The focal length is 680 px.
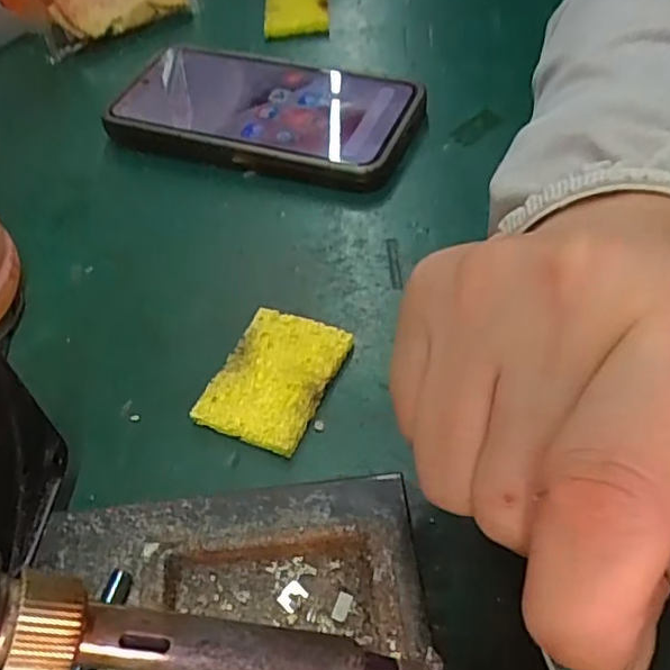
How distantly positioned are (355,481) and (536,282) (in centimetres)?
10.3

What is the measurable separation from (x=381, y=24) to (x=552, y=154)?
24.1 centimetres

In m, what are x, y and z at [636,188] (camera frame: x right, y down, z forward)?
(0.077, -0.037, 0.183)

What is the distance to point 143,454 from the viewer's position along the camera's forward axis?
0.785ft

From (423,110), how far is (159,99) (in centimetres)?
13.6

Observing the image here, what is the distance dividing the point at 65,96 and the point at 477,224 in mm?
258

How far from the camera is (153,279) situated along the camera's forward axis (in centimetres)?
29.2

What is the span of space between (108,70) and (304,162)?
0.174 meters

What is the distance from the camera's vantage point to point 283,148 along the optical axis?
32.2cm

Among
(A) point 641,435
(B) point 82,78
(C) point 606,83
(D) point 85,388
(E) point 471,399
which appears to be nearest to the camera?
(A) point 641,435

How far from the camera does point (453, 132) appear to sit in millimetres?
341

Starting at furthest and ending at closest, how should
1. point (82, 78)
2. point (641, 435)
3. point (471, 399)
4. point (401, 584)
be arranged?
point (82, 78)
point (401, 584)
point (471, 399)
point (641, 435)

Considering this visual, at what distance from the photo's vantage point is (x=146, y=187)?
1.082ft

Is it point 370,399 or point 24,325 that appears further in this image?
point 24,325

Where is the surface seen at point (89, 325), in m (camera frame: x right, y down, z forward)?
(-0.104, -0.004, 0.279)

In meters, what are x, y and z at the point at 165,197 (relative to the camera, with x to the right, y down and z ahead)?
(-0.082, -0.066, 0.325)

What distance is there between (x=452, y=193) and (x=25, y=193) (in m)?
0.214

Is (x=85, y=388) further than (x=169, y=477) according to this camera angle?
Yes

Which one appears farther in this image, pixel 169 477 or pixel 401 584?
pixel 169 477

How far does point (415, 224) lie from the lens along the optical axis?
0.303 meters

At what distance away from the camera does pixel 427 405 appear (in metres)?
0.141

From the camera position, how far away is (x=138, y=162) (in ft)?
1.132

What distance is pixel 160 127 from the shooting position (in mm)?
343
